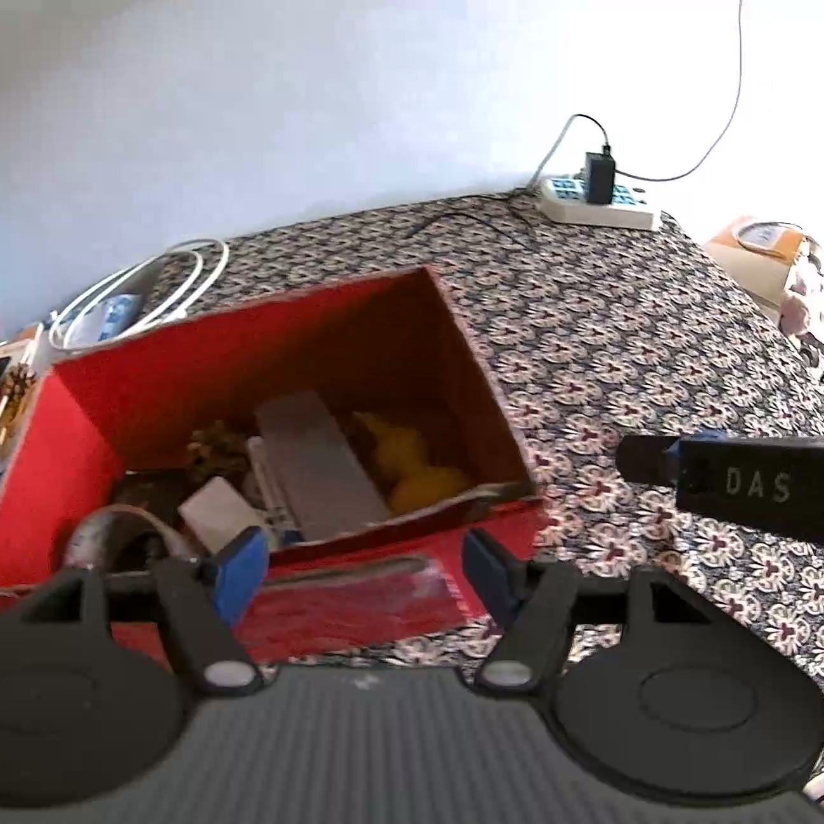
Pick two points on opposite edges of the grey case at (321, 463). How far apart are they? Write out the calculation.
Actual size ≈ 5.5 cm
Edge pixels: (279, 489), (350, 446)
Apparent size = √((350 - 279)² + (489 - 446)²) = 83 px
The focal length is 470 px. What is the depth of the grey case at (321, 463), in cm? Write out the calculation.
Depth = focal length · actual size / apparent size = 470 · 5.5 / 83 = 31.1 cm
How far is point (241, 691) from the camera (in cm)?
5.5
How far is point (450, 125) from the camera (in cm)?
56.1
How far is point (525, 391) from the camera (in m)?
0.382
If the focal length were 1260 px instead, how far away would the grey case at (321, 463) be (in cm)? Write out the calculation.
Depth = focal length · actual size / apparent size = 1260 · 5.5 / 83 = 83.5 cm
